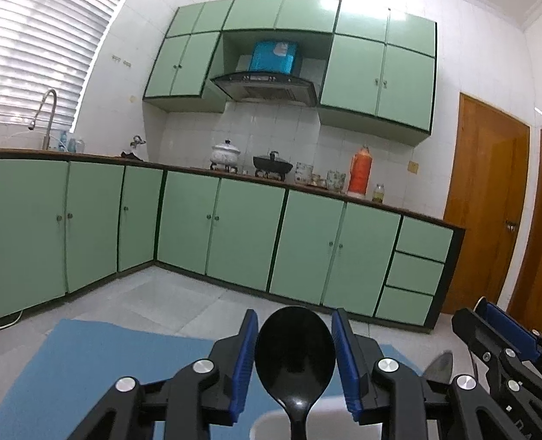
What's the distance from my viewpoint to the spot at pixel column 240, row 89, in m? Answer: 1.989 metres
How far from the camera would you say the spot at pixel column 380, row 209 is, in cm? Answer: 152.9 centimetres
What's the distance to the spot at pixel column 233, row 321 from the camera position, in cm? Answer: 138.4 centimetres
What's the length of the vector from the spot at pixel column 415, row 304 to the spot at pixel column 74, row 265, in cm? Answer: 210.7 centimetres
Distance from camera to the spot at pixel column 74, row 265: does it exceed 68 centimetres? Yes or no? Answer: yes
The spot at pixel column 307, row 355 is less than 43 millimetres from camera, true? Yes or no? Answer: no
